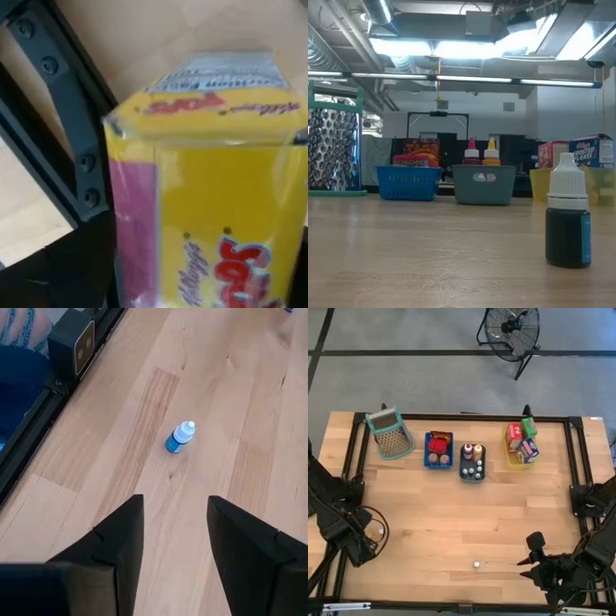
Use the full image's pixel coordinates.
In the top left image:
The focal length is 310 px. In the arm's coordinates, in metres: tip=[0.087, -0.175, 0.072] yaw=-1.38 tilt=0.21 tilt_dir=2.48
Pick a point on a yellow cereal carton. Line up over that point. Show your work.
Yellow cereal carton: pixel (215, 188)
Spot straight below the gripper: (189, 225)
Error right in the picture ≈ 0.007 m
Error up in the picture ≈ 0.037 m
Picture right, in the arm's axes = (cos(yaw), sin(yaw)) = (cos(-1.38), sin(-1.38)) = (0.190, -0.982)
Picture up, in the arm's axes = (-sin(yaw), cos(yaw)) = (0.982, 0.190)
Move = error right × picture right + error up × picture up = 0.007 × (0.190, -0.982) + 0.037 × (0.982, 0.190) = (0.038, 0.000) m
New position = tip + move = (0.087, -0.175) + (0.038, 0.000) = (0.125, -0.175) m
Length of the move = √(0.038² + 0.000²) = 0.038 m
Lined up to begin with (within 0.02 m)? 0.038 ≥ 0.02, so no
